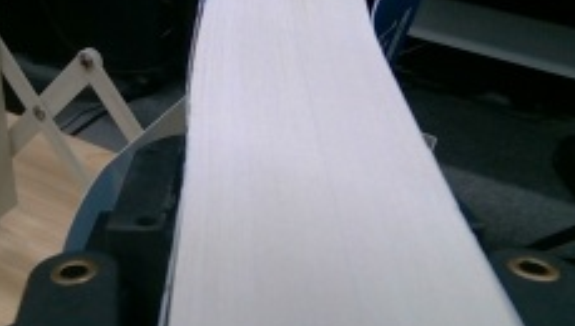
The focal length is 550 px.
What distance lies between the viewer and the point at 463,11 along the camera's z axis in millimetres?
1794

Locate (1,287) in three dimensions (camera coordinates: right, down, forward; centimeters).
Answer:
(-17.6, 7.7, 31.9)

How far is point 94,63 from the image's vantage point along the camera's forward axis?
26.4 cm

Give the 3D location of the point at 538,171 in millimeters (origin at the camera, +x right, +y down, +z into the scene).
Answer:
(740, 24, 1727)

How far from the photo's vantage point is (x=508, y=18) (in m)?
1.788

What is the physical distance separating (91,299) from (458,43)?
5.799 feet

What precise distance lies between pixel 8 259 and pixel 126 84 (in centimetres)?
140.0

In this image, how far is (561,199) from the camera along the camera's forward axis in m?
1.627

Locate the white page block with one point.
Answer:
(320, 216)

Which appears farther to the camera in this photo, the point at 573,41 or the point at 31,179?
the point at 573,41

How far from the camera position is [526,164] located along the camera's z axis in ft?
5.738

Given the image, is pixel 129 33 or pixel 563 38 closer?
pixel 129 33

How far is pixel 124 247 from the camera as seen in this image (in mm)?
75

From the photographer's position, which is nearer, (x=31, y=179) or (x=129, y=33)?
(x=31, y=179)

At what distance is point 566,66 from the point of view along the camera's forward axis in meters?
1.662

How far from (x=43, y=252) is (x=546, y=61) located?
164.5 centimetres

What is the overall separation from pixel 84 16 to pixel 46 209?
132.3 centimetres

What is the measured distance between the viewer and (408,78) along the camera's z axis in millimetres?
2083
